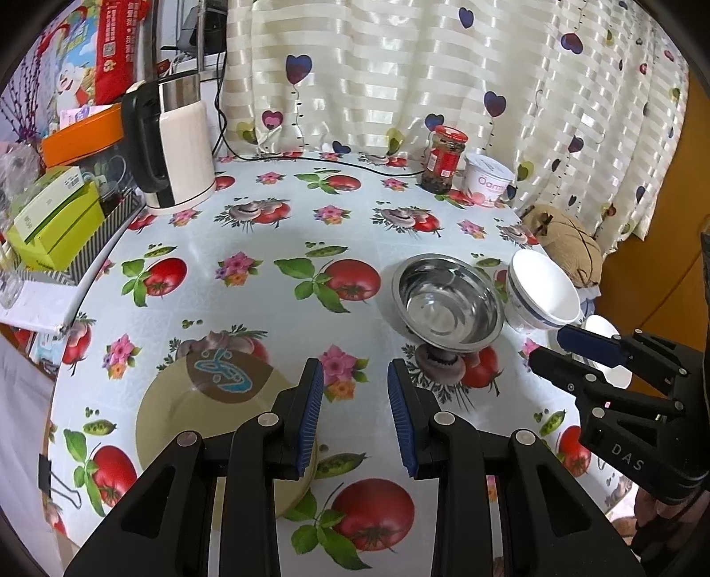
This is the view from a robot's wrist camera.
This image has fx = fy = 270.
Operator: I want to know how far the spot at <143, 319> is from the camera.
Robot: 247 mm
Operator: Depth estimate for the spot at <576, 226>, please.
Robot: 597 mm
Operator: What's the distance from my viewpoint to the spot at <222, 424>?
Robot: 184 mm
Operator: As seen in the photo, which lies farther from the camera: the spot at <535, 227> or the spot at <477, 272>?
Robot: the spot at <535, 227>
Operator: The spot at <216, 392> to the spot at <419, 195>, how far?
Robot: 465 mm
